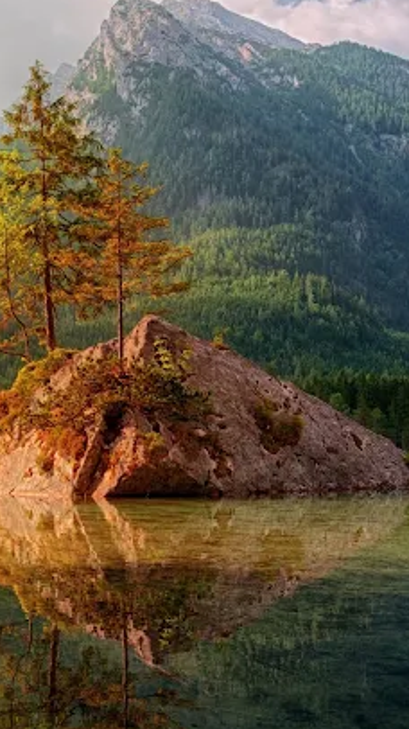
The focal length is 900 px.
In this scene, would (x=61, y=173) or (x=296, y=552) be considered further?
(x=61, y=173)

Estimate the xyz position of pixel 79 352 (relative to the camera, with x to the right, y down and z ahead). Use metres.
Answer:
(-4.45, -0.41, 31.90)

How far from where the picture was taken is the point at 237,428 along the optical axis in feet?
97.6

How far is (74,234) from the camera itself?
32.2m

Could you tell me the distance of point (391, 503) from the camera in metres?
26.4

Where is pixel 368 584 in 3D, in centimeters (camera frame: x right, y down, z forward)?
(200, 268, 1092)

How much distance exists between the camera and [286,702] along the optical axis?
19.6 feet

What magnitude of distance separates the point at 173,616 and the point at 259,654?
60.4 inches

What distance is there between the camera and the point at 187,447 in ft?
91.5

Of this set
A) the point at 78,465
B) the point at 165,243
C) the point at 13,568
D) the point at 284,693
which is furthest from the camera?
the point at 165,243

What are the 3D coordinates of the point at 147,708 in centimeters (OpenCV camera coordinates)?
(-36, 222, 571)

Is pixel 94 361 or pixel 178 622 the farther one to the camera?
pixel 94 361

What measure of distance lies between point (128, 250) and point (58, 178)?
403cm

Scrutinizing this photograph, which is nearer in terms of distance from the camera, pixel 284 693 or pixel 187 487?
pixel 284 693

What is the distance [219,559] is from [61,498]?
14.4 m

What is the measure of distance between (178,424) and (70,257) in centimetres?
790

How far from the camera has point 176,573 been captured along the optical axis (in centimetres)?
1149

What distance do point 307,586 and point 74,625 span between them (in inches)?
137

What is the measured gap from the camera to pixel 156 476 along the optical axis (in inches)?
1050

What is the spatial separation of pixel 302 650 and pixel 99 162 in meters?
27.0

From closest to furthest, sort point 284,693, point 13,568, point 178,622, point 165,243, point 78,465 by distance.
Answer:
point 284,693
point 178,622
point 13,568
point 78,465
point 165,243

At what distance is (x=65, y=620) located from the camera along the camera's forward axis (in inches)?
328

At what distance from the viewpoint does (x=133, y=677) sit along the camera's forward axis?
644 cm
